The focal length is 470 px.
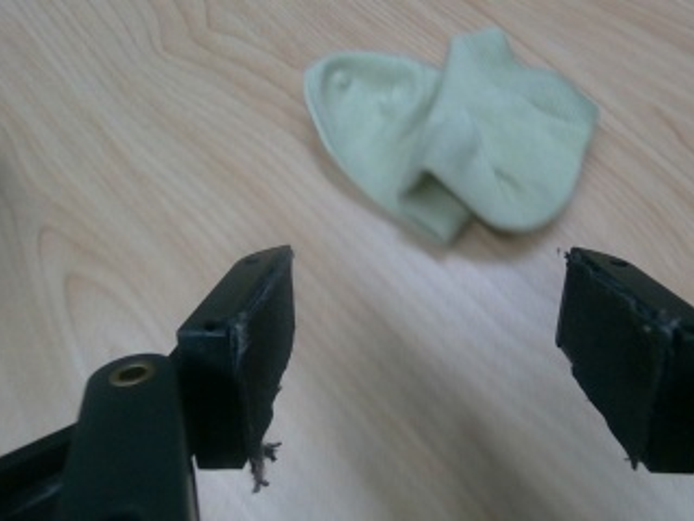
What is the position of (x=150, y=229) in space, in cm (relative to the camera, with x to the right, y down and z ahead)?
(-7.9, -1.3, 19.7)

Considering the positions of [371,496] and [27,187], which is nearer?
[371,496]

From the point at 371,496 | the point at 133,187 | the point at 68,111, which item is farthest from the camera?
the point at 68,111

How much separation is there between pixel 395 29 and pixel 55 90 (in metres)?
0.169

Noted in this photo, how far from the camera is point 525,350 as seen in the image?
15.6 centimetres

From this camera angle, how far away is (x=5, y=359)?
180 mm

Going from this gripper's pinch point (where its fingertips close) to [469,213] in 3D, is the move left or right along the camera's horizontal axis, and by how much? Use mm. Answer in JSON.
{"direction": "right", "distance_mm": 28}

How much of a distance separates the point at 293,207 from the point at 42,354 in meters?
0.107

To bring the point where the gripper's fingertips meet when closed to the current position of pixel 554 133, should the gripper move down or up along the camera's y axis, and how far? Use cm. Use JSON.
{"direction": "up", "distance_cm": 5.6}

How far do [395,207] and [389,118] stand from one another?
40 mm

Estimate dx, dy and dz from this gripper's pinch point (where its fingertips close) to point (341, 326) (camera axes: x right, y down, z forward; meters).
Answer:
(-0.019, 0.015, 0.057)

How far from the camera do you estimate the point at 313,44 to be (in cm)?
23.2

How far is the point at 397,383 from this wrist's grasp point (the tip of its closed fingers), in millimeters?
56

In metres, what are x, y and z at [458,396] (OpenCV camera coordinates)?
(0.037, 0.045, 0.152)

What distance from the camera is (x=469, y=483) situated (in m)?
0.141

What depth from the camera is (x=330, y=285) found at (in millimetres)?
176

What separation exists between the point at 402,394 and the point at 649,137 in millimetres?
145

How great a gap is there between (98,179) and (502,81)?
0.175 m

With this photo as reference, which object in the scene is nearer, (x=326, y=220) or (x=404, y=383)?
(x=404, y=383)

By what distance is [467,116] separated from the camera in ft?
0.590

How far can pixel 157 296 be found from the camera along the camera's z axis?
0.183 m

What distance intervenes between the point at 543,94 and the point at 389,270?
3.58 inches

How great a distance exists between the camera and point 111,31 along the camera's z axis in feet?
0.833

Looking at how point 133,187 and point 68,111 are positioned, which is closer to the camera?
point 133,187

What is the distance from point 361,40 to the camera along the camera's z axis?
230 mm

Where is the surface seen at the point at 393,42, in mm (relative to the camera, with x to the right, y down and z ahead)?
(23, -105, 226)

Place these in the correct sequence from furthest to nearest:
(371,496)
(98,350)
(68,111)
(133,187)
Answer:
1. (68,111)
2. (133,187)
3. (98,350)
4. (371,496)
